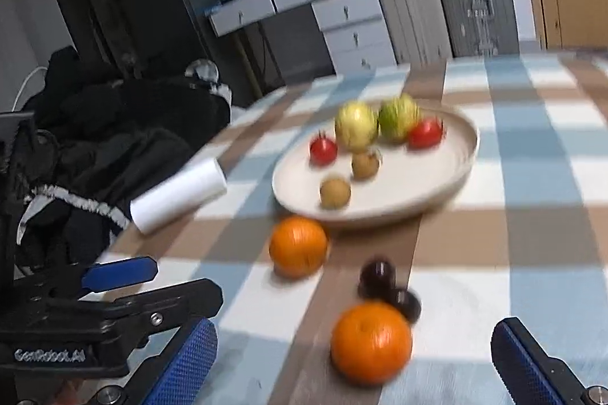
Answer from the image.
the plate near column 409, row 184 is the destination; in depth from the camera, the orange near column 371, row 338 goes farther
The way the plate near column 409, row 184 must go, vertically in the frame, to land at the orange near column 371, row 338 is down.
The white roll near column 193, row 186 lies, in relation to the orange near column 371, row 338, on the left side of it in the image.
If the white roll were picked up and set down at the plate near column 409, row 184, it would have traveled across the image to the right.
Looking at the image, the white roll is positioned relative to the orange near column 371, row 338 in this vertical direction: up.
